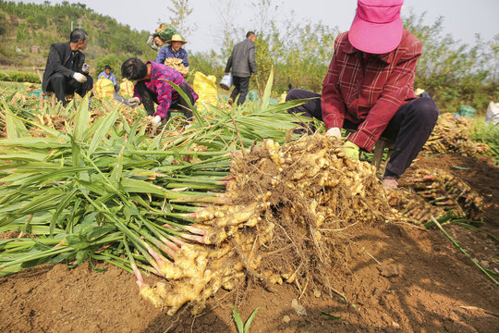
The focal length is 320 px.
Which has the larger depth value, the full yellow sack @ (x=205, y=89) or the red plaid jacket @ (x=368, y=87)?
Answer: The full yellow sack, by depth.
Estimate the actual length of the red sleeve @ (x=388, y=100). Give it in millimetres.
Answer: I'd guess 554 millimetres.
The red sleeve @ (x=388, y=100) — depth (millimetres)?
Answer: The red sleeve @ (x=388, y=100) sits about 1505 millimetres away.
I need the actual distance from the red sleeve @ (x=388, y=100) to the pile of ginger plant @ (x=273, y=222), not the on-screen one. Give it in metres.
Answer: Around 0.90 metres.
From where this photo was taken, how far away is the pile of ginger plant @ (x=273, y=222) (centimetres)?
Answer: 100 centimetres, roughly.
